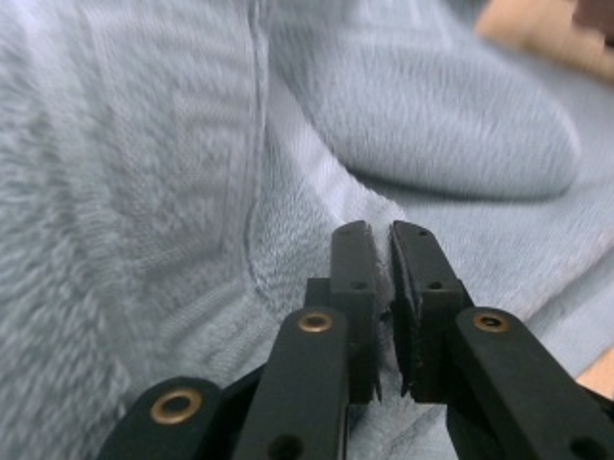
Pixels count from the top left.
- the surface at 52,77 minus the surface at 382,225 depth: -4 centimetres
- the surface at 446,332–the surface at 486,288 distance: 8 centimetres
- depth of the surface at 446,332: 7 centimetres
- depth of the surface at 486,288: 14 centimetres
